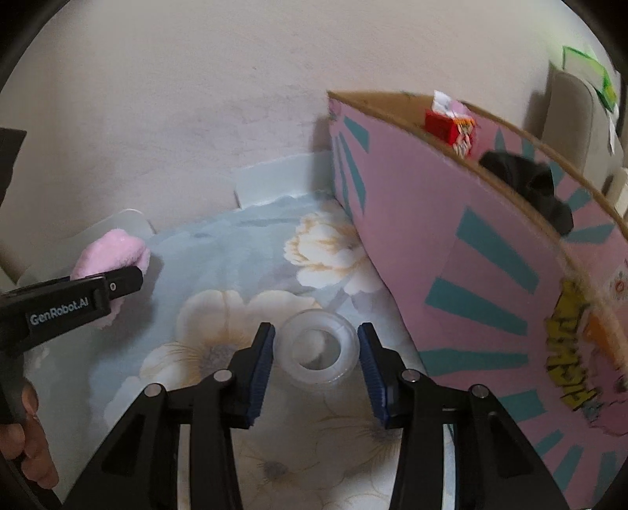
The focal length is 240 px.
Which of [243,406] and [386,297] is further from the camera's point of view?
[386,297]

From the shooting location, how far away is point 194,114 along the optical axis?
0.148m

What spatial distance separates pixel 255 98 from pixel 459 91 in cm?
21.2

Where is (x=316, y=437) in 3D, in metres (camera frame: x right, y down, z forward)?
(0.002, 0.109, 0.124)

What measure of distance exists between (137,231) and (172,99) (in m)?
0.143

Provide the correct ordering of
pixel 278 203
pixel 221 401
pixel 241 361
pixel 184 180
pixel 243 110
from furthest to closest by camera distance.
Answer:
pixel 278 203 → pixel 184 180 → pixel 243 110 → pixel 241 361 → pixel 221 401

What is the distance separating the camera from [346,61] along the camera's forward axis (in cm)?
14.3

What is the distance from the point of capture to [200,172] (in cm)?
18.8

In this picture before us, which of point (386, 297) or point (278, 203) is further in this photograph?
point (278, 203)

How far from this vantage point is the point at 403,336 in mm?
155

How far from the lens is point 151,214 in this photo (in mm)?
199

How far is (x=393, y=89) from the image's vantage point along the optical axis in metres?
0.169

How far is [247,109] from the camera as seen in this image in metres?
0.160

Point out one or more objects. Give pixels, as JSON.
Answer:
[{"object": "clear tape roll", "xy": [319, 350]}, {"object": "pale blue floral cloth", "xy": [235, 255]}, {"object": "red carton", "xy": [451, 127]}]

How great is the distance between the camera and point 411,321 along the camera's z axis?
14.4cm

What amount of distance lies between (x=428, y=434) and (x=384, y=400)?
2.2 centimetres

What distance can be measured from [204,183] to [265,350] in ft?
0.549

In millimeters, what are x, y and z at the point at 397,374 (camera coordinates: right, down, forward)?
(31, 40, 78)
